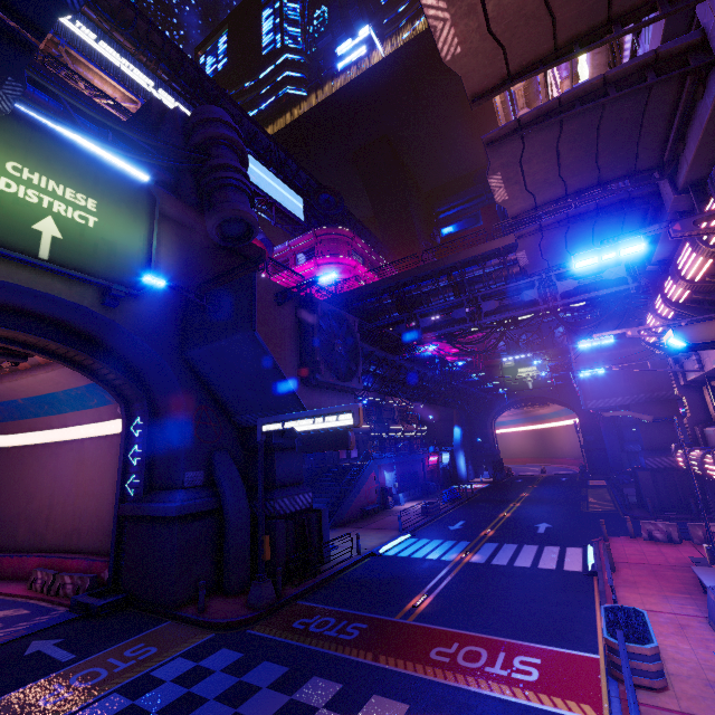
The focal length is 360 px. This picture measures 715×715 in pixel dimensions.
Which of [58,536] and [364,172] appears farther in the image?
[364,172]

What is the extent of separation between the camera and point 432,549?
67.2ft

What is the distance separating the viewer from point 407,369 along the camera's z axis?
1193 inches

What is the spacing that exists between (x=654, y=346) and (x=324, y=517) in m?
16.8

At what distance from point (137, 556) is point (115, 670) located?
6053 millimetres

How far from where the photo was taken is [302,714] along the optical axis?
8.16 m

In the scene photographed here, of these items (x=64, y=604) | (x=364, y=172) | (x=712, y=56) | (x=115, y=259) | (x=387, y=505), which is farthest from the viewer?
(x=364, y=172)

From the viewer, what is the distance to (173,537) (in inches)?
587

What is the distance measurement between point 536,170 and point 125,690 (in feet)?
59.0

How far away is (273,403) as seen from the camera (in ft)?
56.1

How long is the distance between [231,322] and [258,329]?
1.68 meters

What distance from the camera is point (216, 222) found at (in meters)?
17.7

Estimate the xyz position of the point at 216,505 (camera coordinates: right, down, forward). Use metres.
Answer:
(-6.47, 6.78, 16.38)

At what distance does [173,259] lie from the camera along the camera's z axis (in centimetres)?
1784

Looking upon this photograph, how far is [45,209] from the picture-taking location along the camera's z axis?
13000 millimetres

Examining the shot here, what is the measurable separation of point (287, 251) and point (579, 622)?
52342mm

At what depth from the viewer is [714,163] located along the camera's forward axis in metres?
8.74

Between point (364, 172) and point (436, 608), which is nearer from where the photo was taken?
point (436, 608)

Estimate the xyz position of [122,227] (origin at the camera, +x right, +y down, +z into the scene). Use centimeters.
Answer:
(-1006, -557, 1530)

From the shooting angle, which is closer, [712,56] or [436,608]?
[712,56]

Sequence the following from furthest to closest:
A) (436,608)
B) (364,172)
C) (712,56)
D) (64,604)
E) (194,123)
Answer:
1. (364,172)
2. (194,123)
3. (64,604)
4. (436,608)
5. (712,56)

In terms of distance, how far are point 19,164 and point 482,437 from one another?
196 feet

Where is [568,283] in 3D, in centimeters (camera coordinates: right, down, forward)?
(1408, -497, 2391)
